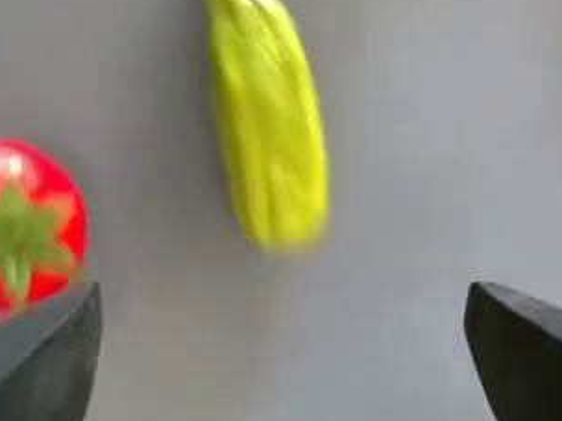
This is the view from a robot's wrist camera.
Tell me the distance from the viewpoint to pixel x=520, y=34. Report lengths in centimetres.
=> 34.8 cm.
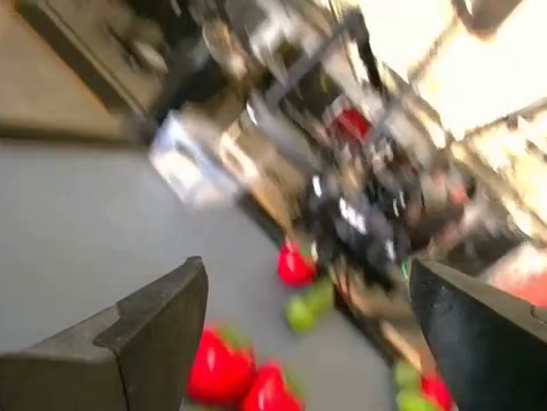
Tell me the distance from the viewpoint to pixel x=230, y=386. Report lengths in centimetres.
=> 31.9 cm.
